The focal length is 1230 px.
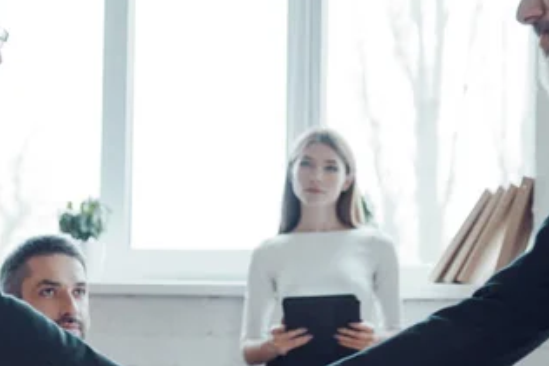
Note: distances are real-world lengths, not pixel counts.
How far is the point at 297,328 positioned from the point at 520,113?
4.07 ft

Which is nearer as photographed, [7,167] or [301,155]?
[301,155]

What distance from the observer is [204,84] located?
465 centimetres

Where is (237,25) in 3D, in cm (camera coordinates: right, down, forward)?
(-14, -59, 461)

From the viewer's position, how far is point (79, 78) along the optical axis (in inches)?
191

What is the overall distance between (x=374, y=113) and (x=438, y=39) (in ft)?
1.13

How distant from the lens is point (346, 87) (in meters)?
4.43

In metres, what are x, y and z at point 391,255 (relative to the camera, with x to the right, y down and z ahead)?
(0.36, 0.22, 3.73)

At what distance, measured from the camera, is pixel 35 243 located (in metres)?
2.72

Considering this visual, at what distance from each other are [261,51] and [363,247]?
3.65 feet

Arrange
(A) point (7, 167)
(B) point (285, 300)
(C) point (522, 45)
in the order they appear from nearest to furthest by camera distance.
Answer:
1. (B) point (285, 300)
2. (C) point (522, 45)
3. (A) point (7, 167)

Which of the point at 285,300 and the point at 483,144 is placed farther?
the point at 483,144

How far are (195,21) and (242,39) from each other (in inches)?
8.5

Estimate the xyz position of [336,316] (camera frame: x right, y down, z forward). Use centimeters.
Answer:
(17, 37, 341)

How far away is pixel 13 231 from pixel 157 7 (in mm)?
1067

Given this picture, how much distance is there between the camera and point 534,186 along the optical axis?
3870mm

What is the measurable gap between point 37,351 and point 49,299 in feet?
2.79

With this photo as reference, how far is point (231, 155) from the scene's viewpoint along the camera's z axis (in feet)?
15.0

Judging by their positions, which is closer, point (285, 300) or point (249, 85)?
point (285, 300)

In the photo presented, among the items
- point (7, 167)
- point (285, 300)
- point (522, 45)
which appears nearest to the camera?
point (285, 300)

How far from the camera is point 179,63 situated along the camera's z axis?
15.4 ft

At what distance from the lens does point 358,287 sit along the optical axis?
12.1 ft

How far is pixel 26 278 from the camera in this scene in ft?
8.86
